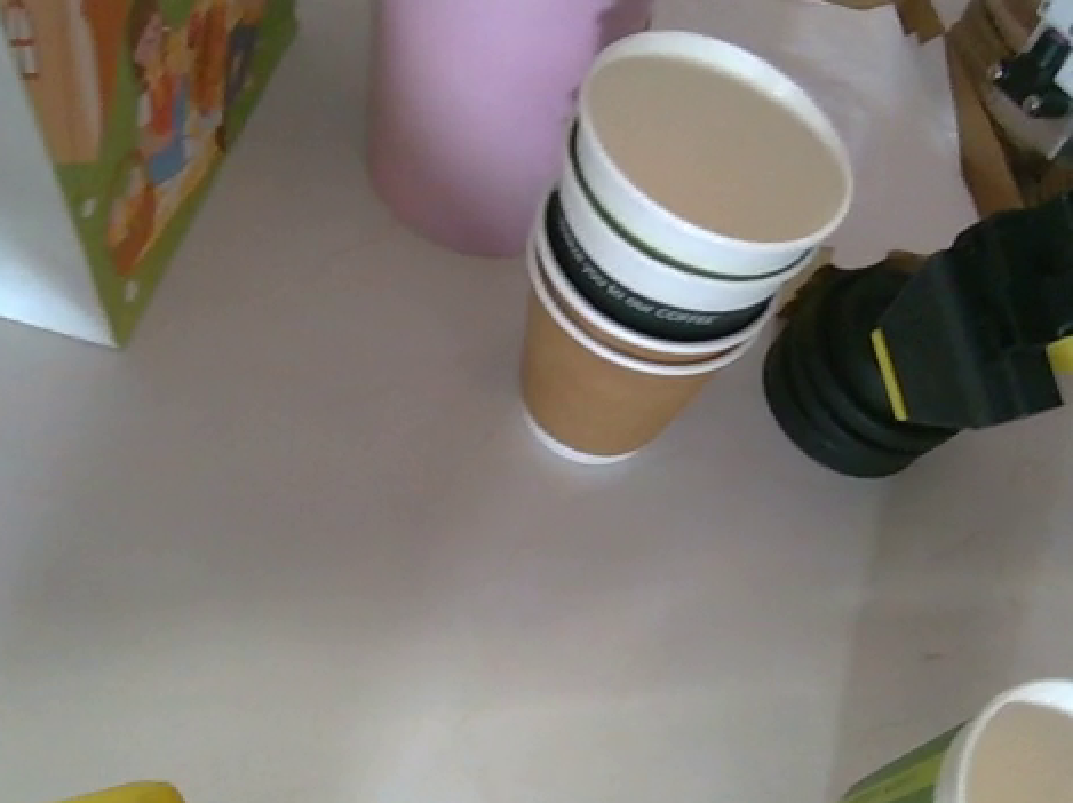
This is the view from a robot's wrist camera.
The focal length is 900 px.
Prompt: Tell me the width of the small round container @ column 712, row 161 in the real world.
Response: 8.4cm

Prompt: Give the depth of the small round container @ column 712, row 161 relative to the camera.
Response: 26.4cm

